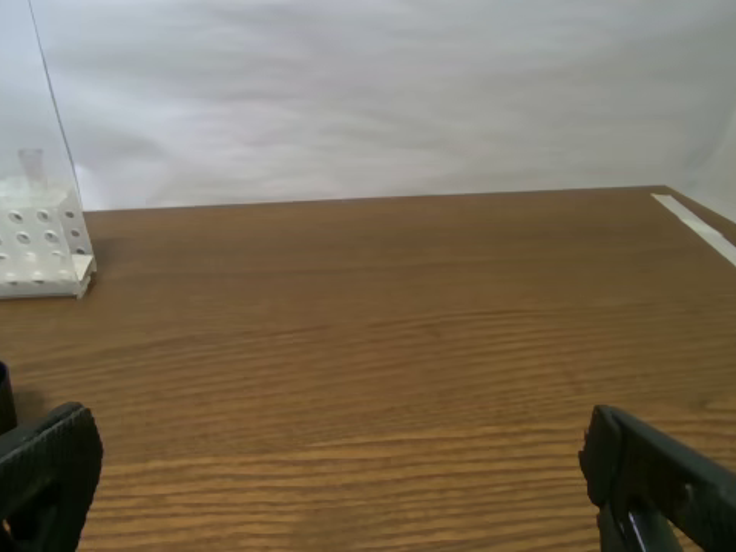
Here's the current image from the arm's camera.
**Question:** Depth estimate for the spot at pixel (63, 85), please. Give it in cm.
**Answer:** about 51.5 centimeters

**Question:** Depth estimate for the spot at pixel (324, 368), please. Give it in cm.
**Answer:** about 37.3 centimeters

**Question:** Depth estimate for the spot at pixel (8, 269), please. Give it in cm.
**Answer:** about 40.6 centimeters

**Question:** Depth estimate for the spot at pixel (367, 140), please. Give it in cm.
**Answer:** about 61.8 centimeters

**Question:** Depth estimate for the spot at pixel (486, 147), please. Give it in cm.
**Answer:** about 65.6 centimeters

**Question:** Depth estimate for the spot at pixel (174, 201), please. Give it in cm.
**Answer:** about 60.6 centimeters

